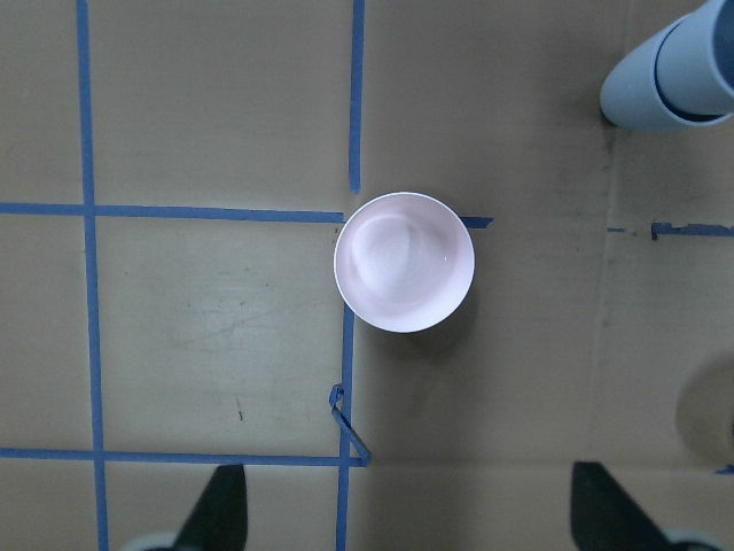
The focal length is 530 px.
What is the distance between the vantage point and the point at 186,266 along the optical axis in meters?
0.492

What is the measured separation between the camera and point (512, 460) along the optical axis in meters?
0.526

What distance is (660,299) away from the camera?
0.504 m

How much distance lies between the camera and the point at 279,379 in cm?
51.0

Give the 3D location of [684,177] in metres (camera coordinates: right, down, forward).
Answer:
(0.287, -0.090, 0.487)

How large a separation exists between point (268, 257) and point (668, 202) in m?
0.373

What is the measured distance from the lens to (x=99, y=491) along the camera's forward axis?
52.4cm

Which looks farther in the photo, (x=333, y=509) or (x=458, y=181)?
(x=333, y=509)

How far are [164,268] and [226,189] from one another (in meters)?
0.093

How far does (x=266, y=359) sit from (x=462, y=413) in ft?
0.647

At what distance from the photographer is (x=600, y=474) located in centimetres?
13.4

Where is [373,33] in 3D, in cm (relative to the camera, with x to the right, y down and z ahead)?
(0.1, -21.0, 46.3)

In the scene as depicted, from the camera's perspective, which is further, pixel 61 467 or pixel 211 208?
pixel 61 467

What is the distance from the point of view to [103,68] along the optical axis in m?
0.464

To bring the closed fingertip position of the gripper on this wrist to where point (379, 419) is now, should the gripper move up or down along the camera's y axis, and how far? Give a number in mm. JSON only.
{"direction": "down", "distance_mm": 83}

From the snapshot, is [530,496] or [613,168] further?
[530,496]

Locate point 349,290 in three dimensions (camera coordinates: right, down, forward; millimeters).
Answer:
(-20, 14, 465)

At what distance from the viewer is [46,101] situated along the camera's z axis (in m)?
0.467

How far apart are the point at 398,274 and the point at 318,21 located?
234 millimetres

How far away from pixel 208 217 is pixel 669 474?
0.517 metres

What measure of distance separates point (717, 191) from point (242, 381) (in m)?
0.479

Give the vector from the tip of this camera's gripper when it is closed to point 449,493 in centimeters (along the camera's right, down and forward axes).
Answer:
(6.5, 16.0, 37.0)

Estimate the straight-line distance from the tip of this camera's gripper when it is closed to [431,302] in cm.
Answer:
31.8

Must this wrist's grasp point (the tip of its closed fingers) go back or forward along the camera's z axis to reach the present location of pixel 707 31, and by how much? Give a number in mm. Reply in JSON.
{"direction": "forward", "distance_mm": 160}

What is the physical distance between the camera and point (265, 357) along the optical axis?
0.506 metres
